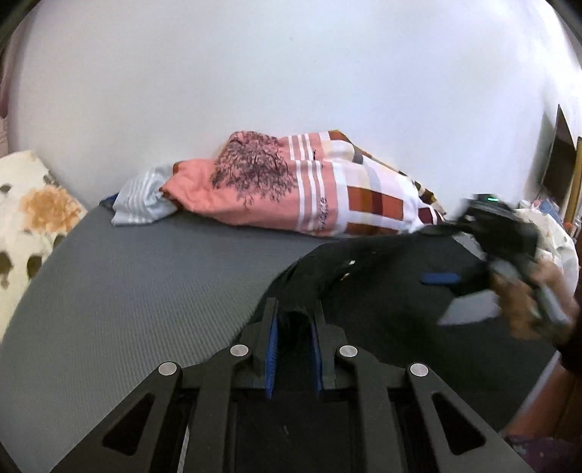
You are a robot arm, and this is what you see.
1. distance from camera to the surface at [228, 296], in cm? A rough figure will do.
31 centimetres.
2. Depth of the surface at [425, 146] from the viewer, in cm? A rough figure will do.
61 centimetres.
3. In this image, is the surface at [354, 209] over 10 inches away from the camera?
Yes.
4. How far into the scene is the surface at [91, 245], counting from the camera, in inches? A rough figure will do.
13 inches.
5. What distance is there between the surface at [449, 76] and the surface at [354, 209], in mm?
594 millimetres.
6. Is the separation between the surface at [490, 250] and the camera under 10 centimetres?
No.
